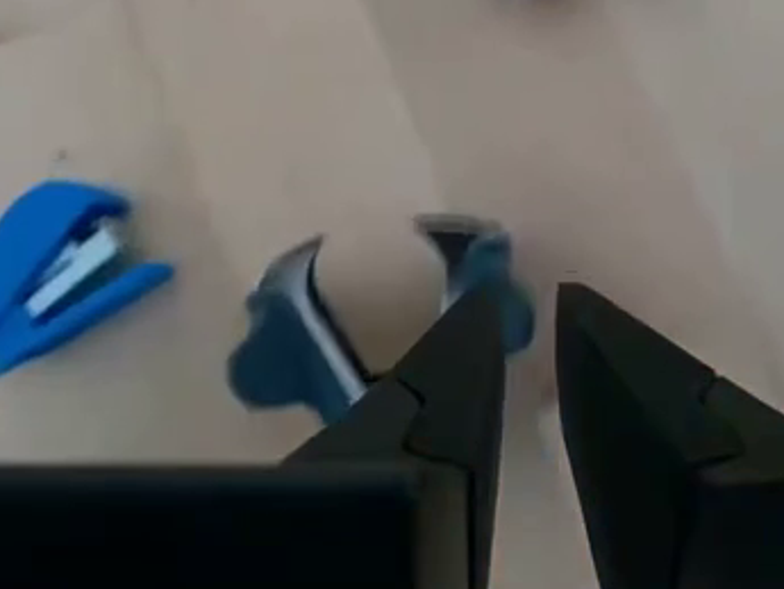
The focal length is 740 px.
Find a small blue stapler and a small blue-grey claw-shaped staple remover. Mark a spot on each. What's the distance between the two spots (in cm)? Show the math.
Small blue stapler: at (48, 274), depth ~ 14.0 cm
Small blue-grey claw-shaped staple remover: at (337, 328), depth ~ 14.9 cm
Gap across the image ~ 5.5 cm
Depth gap = 14.9 - 14.0 = 0.9 cm
Total distance = sqrt(gap across the image**2 + depth gap**2) = sqrt(5.5**2 + 0.9**2) = 5.6 cm
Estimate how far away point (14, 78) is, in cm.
15.9
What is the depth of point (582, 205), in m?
0.151
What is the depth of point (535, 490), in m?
0.146
